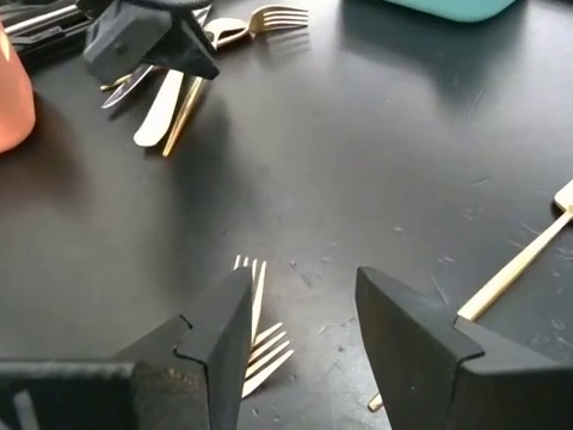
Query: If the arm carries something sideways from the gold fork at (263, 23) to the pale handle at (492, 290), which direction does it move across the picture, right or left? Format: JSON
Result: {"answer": "right"}
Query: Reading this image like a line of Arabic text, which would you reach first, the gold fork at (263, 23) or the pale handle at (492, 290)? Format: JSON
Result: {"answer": "the pale handle"}
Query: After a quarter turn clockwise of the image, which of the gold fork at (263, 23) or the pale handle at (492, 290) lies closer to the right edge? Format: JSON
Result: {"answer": "the gold fork"}
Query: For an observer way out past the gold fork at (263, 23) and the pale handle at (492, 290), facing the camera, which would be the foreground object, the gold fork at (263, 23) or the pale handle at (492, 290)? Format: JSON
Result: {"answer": "the gold fork"}
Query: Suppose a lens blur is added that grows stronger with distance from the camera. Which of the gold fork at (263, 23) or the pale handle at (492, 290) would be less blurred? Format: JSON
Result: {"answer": "the pale handle"}
